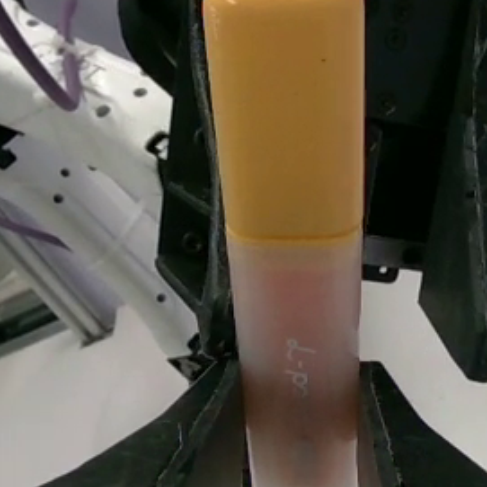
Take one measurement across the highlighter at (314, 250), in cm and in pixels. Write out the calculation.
Physical size ≈ 2.3 cm
Edges: (229, 250), (360, 250)
Size in pixels = 360 − 229 = 131 px
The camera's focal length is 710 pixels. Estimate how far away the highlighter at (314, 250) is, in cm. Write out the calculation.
Depth = focal length × physical size ÷ size in pixels = 710 × 2.3 ÷ 131 = 12.5 cm
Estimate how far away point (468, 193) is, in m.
0.17
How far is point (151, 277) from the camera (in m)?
0.52
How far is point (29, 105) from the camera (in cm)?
38.9
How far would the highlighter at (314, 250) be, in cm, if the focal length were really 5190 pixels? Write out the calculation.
Depth = focal length × physical size ÷ size in pixels = 5190 × 2.3 ÷ 131 = 91.1 cm
